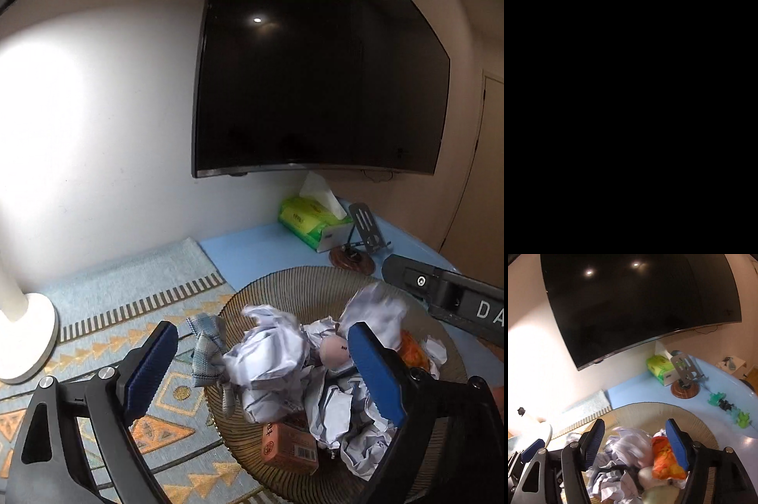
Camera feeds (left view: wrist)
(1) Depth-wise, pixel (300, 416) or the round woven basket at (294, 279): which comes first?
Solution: Pixel (300, 416) is closest.
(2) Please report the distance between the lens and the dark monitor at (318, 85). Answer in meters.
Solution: It's 0.271 m away.
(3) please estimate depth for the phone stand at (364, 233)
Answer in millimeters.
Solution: Around 369 mm.
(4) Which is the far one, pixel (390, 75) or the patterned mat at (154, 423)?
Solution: Pixel (390, 75) sits farther back.
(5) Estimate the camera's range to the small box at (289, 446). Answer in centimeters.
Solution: Somewhere near 12.7 cm.
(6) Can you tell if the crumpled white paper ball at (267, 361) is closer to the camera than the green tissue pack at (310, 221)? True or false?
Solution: True
